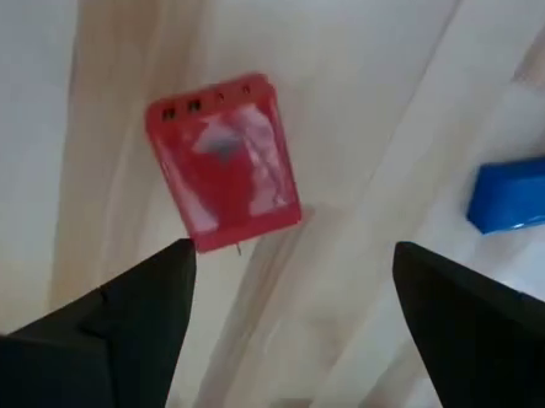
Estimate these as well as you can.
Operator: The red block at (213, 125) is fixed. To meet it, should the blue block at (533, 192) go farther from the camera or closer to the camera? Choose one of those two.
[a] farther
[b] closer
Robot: [b] closer
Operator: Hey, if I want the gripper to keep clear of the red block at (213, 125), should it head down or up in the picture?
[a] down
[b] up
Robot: [a] down
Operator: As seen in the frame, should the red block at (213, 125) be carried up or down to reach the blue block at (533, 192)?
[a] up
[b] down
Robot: [b] down
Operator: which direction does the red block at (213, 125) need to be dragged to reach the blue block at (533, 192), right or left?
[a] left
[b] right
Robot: [b] right
